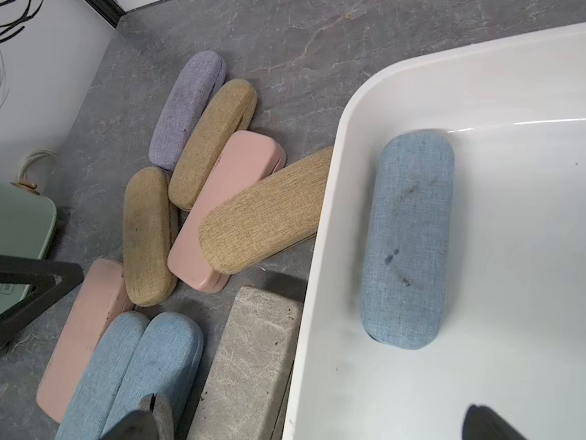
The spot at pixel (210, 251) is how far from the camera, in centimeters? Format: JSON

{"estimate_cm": 30.2}

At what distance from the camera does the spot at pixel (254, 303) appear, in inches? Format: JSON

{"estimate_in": 11.4}

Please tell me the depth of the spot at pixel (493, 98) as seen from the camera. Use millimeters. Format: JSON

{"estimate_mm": 249}

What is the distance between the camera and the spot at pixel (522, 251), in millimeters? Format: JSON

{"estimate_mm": 233}

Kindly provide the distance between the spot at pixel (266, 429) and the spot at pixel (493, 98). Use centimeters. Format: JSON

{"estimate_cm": 28.7}

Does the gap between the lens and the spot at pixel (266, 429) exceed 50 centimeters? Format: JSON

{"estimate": false}

